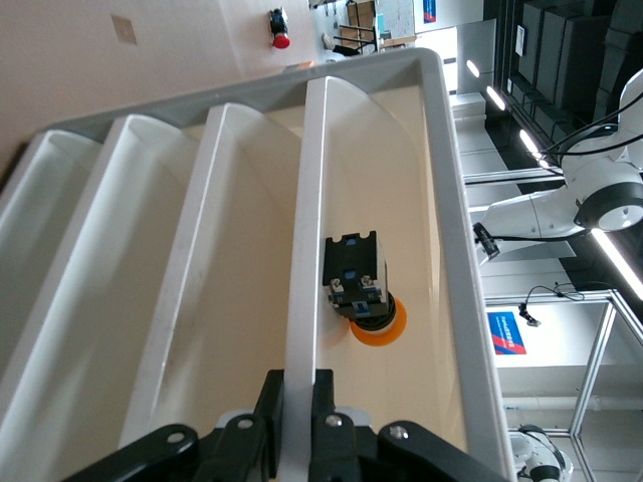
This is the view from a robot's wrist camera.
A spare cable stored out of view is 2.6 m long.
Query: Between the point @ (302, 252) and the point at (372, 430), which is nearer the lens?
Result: point at (372, 430)
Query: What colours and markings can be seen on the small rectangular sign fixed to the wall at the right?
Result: It is mostly blue with a red section and pale lettering.
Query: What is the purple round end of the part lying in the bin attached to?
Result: The round end is orange rather than purple, and it is attached to a black switch-like body.
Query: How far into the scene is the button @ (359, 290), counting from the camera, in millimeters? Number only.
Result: 197
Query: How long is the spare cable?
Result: The spare cable is 2.6 m long.
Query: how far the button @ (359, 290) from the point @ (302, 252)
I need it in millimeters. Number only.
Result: 41
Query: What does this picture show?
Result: A wrist camera looks past black gripper fingers at a pale divided bin holding a black switch part with an orange round end, with white robot arms and ceiling lights in the background.
